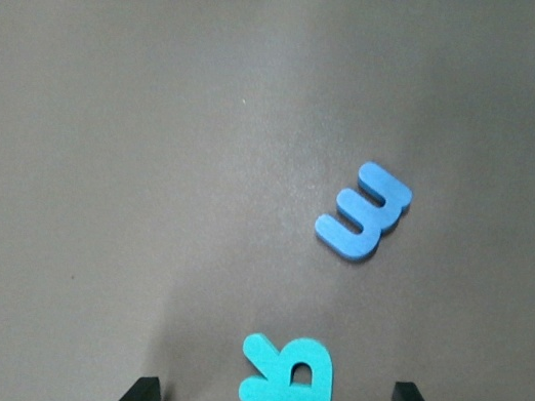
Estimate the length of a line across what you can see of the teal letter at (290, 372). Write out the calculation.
Real span ≈ 2.7 cm
Edges: (258, 369), (332, 377)
Span in pixels = √((332 - 258)² + (377 - 369)²) = 74 px
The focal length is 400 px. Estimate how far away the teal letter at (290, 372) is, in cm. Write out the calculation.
Depth = focal length · real span / span in pixels = 400 · 2.7 / 74 = 14.6 cm
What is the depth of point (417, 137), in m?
0.165
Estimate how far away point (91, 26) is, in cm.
18.3
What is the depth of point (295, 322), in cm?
15.6
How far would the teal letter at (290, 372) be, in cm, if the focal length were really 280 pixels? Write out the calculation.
Depth = focal length · real span / span in pixels = 280 · 2.7 / 74 = 10.2 cm
